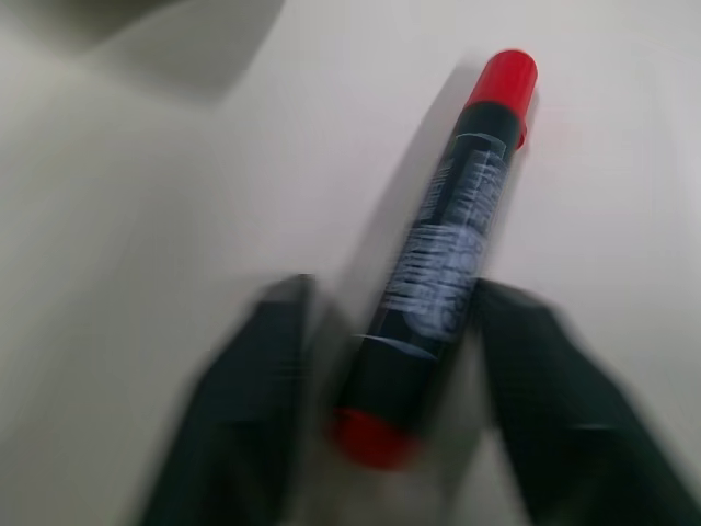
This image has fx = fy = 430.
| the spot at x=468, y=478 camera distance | 3.5 in |
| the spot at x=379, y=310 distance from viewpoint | 3.5 in |
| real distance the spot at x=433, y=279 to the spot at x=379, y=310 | 0.5 in |
